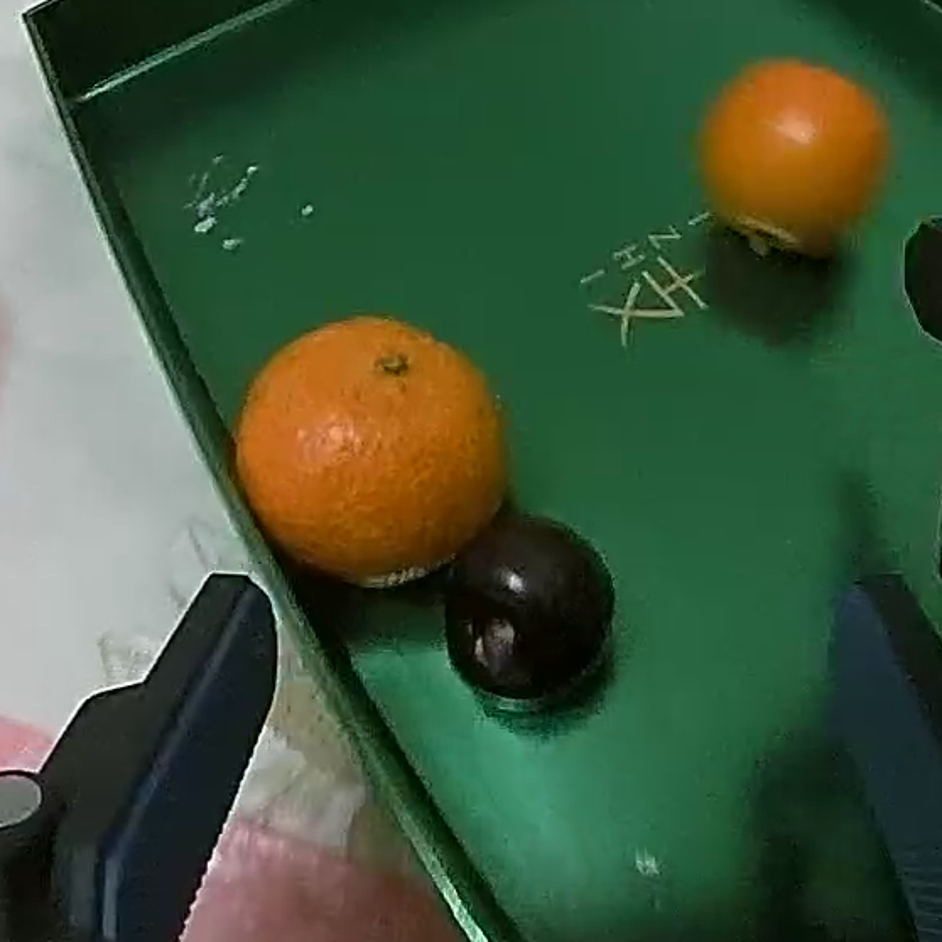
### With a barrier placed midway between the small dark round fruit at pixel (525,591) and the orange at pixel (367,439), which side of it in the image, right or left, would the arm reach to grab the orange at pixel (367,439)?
left

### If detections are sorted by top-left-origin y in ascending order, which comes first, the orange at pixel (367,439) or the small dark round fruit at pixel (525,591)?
the orange

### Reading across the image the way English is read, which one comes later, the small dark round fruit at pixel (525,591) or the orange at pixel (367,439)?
the small dark round fruit

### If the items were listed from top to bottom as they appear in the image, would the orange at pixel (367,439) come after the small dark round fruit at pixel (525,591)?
no

